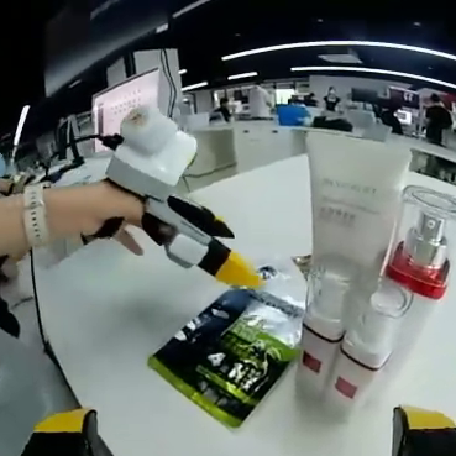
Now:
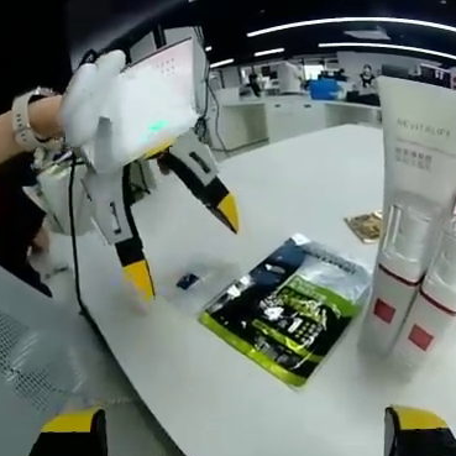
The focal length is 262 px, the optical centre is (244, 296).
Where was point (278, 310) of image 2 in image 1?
[220, 356]
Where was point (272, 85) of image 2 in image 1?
[242, 110]
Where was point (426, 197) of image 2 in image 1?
[351, 257]
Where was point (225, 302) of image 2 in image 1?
[172, 346]
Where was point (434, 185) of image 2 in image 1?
[359, 245]
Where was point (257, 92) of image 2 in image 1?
[227, 116]
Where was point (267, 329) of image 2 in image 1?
[209, 374]
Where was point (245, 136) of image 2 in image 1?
[213, 161]
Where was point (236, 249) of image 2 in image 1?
[186, 291]
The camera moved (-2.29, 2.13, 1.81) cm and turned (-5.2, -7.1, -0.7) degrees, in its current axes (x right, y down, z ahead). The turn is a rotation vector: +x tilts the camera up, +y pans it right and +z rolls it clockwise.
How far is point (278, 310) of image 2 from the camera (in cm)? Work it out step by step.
Match in image 1: (220, 356)
Lens distortion: small
With the camera's turn undone = (220, 356) rotated by (5.2, 7.1, 0.7) degrees = (252, 331)
Disparity in x = 252 - 278 = -26 px
Pixels from centre = 252 - 244 = 8 px
Depth = (focal length * move right - pixels from centre * move ahead) / disparity = (262 * (-2.29) - 8 * 1.81) / (-26) = (-599.98 - 14.48) / (-26) = -614.46 / (-26) = 23.6 cm
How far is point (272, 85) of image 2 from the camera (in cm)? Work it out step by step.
Match in image 1: (242, 110)
Lens distortion: too large to triangulate
Depth by eye ~ 331.1 cm
